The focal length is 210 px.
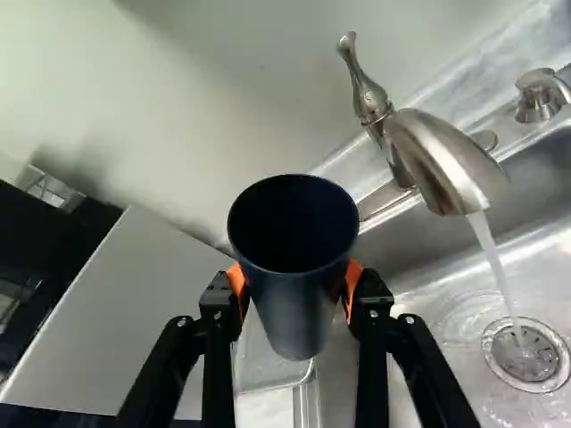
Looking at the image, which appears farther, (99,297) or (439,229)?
(439,229)

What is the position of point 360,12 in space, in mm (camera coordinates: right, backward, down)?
(101, -312, -313)

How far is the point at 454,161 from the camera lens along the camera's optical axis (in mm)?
147

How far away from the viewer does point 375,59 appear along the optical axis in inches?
13.89

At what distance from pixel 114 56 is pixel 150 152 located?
0.166 metres

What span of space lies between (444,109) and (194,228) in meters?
0.639

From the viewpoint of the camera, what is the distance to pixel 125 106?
1.266 feet

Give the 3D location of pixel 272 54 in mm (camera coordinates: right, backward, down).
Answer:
(-34, -343, -272)

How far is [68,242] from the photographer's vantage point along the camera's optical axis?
35.5cm

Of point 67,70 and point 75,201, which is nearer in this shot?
point 67,70

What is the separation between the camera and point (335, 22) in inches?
12.57

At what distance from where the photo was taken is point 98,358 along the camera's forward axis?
0.991 feet

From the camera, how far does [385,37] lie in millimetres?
332

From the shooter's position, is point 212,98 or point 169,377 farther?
point 212,98

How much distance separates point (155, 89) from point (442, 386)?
0.512 m

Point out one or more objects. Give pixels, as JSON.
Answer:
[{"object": "dark blue cup", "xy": [299, 308]}]

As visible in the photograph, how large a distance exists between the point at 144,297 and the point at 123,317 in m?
0.045

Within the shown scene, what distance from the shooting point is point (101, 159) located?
0.454 meters
